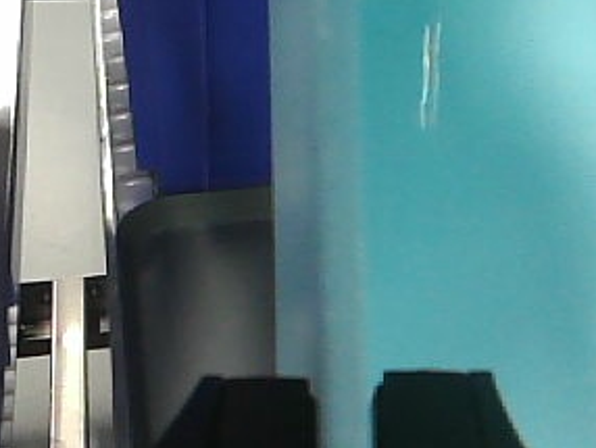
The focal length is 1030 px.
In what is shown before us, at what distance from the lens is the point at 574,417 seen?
22.2 centimetres

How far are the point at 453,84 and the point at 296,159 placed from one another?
3.27 inches

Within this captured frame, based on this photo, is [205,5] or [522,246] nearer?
[522,246]

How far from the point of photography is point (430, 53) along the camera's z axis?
0.233m

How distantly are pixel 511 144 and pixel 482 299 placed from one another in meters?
0.036

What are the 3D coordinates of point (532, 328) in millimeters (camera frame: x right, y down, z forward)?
(50, 22, 222)

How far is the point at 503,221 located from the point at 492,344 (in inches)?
1.07

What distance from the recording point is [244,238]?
56.1 cm

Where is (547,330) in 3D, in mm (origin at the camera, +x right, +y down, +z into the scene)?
(53, 23, 222)

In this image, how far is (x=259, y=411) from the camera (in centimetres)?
10.6

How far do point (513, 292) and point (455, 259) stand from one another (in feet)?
0.047

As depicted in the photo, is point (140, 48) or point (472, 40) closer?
point (472, 40)

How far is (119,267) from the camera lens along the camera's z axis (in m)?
0.547

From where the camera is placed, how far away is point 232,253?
55.5 cm

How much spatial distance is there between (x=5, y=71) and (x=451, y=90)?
1.563 feet

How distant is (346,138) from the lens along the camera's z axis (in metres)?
0.131

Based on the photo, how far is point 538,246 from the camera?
22.7 cm

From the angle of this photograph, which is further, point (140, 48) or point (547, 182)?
point (140, 48)

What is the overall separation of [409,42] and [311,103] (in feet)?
0.331

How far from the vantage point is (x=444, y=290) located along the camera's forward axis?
226 mm

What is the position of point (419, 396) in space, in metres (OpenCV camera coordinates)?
(0.012, 0.017, 0.104)
